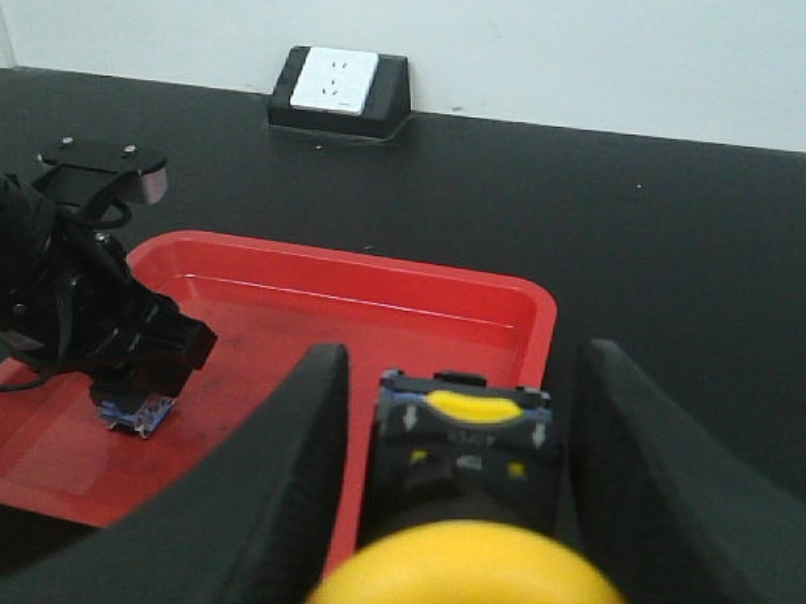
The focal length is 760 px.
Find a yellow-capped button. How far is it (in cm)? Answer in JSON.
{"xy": [480, 410], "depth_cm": 10.5}
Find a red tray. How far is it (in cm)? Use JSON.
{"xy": [270, 298], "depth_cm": 59.8}
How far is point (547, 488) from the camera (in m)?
0.10
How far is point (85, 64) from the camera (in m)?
1.03
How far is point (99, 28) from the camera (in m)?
1.00
